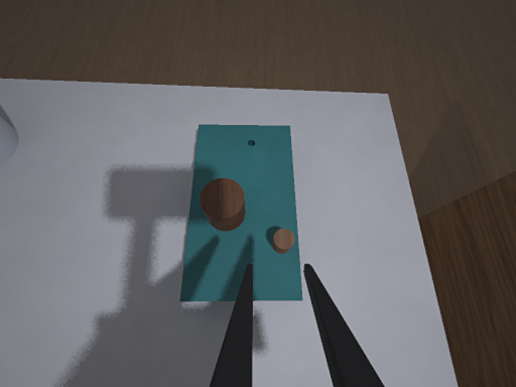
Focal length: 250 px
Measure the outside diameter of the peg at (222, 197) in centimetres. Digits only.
3
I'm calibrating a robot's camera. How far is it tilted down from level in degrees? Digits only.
67
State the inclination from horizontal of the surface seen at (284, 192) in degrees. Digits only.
0
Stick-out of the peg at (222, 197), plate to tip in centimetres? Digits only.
3
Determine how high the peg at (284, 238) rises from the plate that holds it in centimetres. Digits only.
2
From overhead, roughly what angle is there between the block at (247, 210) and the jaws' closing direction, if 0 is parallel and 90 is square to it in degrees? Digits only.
90
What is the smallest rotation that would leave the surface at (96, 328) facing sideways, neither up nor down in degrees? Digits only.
90
